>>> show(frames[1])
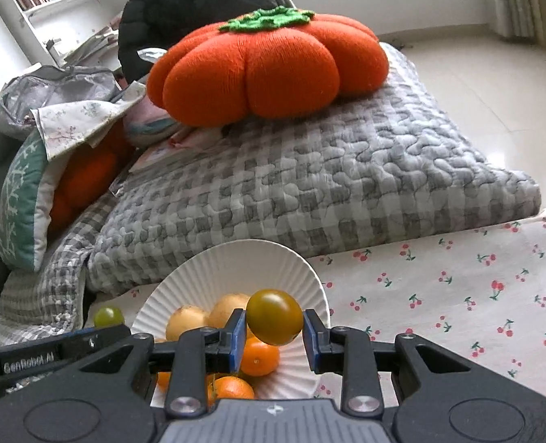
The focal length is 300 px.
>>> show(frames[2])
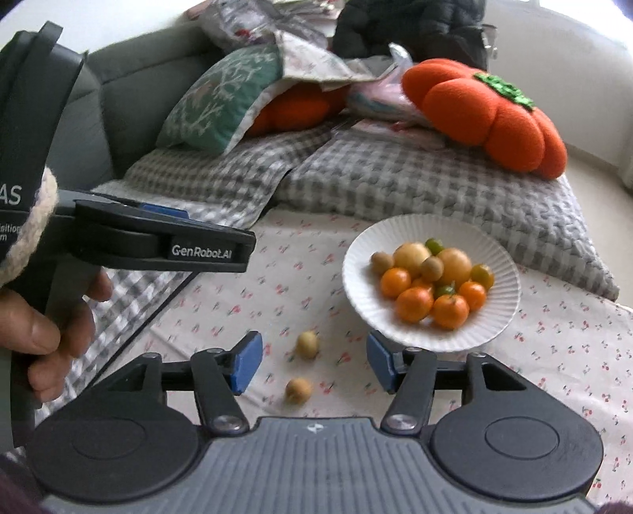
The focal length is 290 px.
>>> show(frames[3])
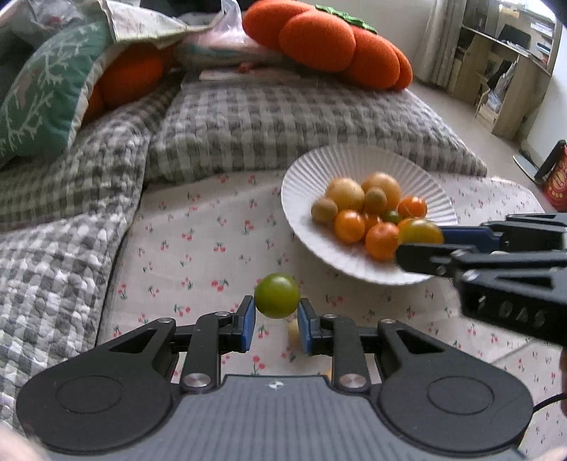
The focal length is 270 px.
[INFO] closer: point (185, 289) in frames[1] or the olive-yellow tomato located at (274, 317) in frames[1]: olive-yellow tomato located at (274, 317) in frames[1]
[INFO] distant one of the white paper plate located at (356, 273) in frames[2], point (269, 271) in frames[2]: point (269, 271) in frames[2]
